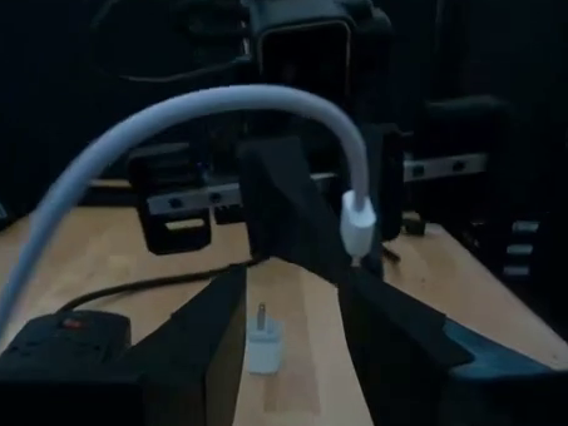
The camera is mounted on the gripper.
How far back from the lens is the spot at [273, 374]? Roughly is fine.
The camera is 35 cm from the spot at [273, 374].
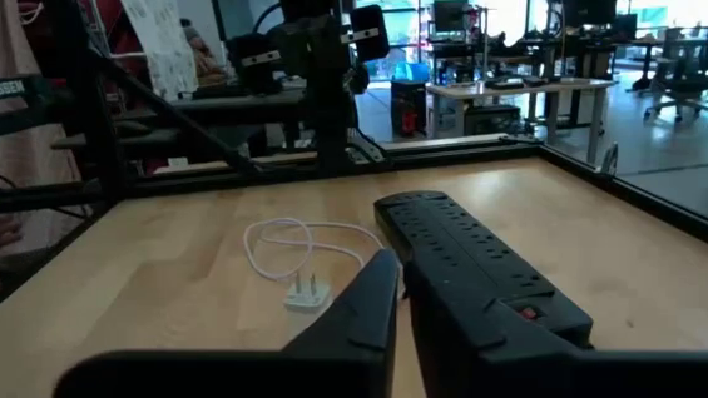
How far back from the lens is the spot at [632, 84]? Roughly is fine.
The camera is 507 cm from the spot at [632, 84].
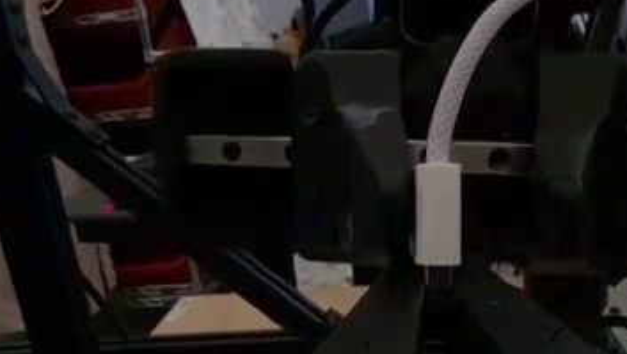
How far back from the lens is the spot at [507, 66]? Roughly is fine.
The camera is 18 cm from the spot at [507, 66].
